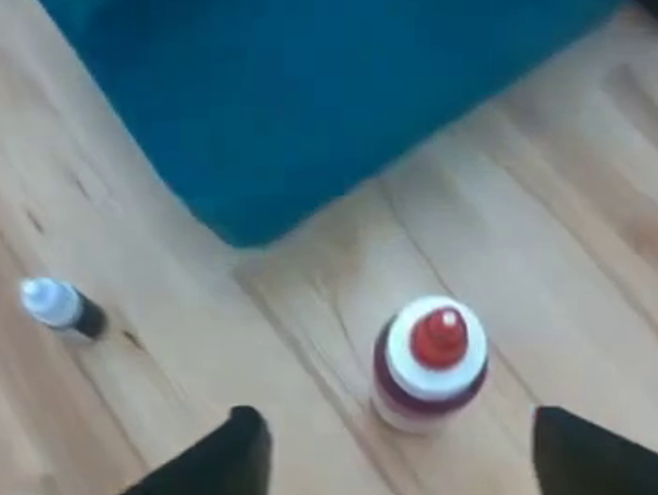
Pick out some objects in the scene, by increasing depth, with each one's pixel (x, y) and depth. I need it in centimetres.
1. white bottle with red cap: [430, 358]; 16.8 cm
2. small dropper bottle: [54, 304]; 23.3 cm

